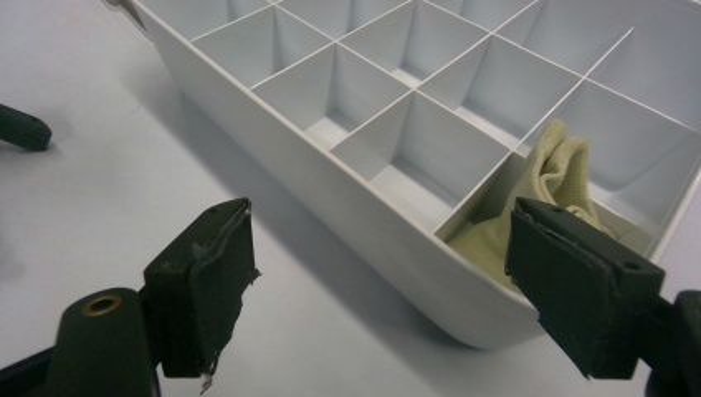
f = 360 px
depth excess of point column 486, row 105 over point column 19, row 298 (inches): 2.8
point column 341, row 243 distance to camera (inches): 8.1
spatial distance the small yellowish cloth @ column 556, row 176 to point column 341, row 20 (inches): 9.0
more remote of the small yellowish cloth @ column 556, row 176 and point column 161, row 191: point column 161, row 191
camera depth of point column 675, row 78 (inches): 9.0
